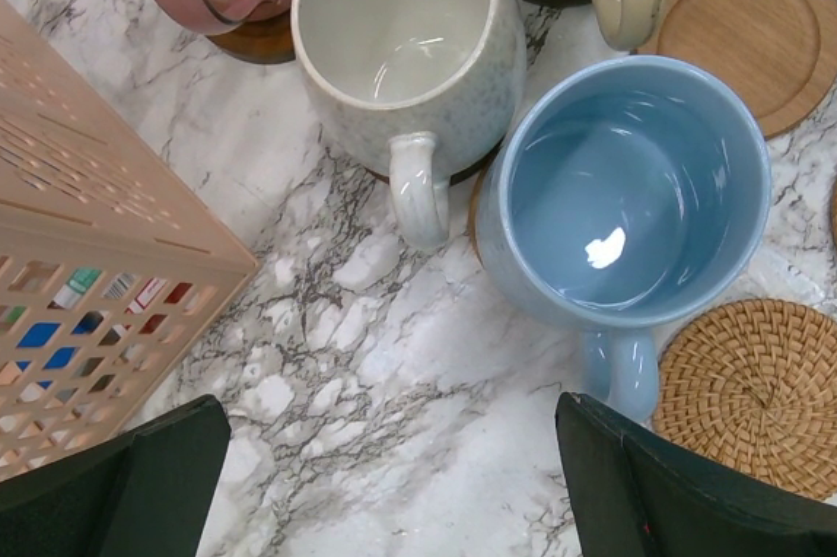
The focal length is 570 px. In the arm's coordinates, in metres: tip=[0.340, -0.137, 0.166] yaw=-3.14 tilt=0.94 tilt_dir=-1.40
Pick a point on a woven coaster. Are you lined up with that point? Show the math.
Woven coaster: at (770, 390)
Spot straight below the gripper: (463, 383)
Gap right in the picture ≈ 0.143 m
Gap up in the picture ≈ -0.001 m
Picture right, in the arm's axes = (cos(yaw), sin(yaw)) = (cos(-3.14), sin(-3.14)) = (-1.000, -0.002)
Picture up, in the arm's axes = (-sin(yaw), cos(yaw)) = (0.002, -1.000)
Move = gap right × picture right + gap up × picture up = 0.143 × (-1.000, -0.002) + (-0.001) × (0.002, -1.000) = (-0.143, 0.001) m
New position = tip + move = (0.340, -0.137) + (-0.143, 0.001) = (0.197, -0.136) m
Length of the move = √((-0.143)² + 0.001²) = 0.143 m
Lined up (within 0.02 m)? 0.143 ≥ 0.02, so no
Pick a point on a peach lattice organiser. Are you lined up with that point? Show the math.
Peach lattice organiser: at (89, 269)
Spot straight below the gripper: (463, 383)
Gap right in the picture ≈ -0.133 m
Gap up in the picture ≈ 0.048 m
Picture right, in the arm's axes = (cos(yaw), sin(yaw)) = (cos(-3.14), sin(-3.14)) = (-1.000, -0.002)
Picture up, in the arm's axes = (-sin(yaw), cos(yaw)) = (0.002, -1.000)
Move = gap right × picture right + gap up × picture up = -0.133 × (-1.000, -0.002) + 0.048 × (0.002, -1.000) = (0.133, -0.048) m
New position = tip + move = (0.340, -0.137) + (0.133, -0.048) = (0.473, -0.185) m
Length of the move = √(0.133² + (-0.048)²) = 0.141 m
Lined up (within 0.02 m)? 0.141 ≥ 0.02, so no
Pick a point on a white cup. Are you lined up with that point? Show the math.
White cup: at (414, 61)
Spot straight below the gripper: (463, 383)
Gap right in the picture ≈ -0.020 m
Gap up in the picture ≈ 0.160 m
Picture right, in the arm's axes = (cos(yaw), sin(yaw)) = (cos(-3.14), sin(-3.14)) = (-1.000, -0.002)
Picture up, in the arm's axes = (-sin(yaw), cos(yaw)) = (0.002, -1.000)
Move = gap right × picture right + gap up × picture up = -0.020 × (-1.000, -0.002) + 0.160 × (0.002, -1.000) = (0.020, -0.160) m
New position = tip + move = (0.340, -0.137) + (0.020, -0.160) = (0.360, -0.297) m
Length of the move = √(0.020² + (-0.160)²) = 0.161 m
Lined up (within 0.02 m)? 0.161 ≥ 0.02, so no
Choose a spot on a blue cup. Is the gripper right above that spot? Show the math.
Blue cup: at (627, 190)
Spot straight below the gripper: (463, 383)
Gap right in the picture ≈ 0.080 m
Gap up in the picture ≈ 0.092 m
Picture right, in the arm's axes = (cos(yaw), sin(yaw)) = (cos(-3.14), sin(-3.14)) = (-1.000, -0.002)
Picture up, in the arm's axes = (-sin(yaw), cos(yaw)) = (0.002, -1.000)
Move = gap right × picture right + gap up × picture up = 0.080 × (-1.000, -0.002) + 0.092 × (0.002, -1.000) = (-0.080, -0.092) m
New position = tip + move = (0.340, -0.137) + (-0.080, -0.092) = (0.260, -0.229) m
Length of the move = √((-0.080)² + (-0.092)²) = 0.122 m
Lined up (within 0.02 m)? 0.122 ≥ 0.02, so no
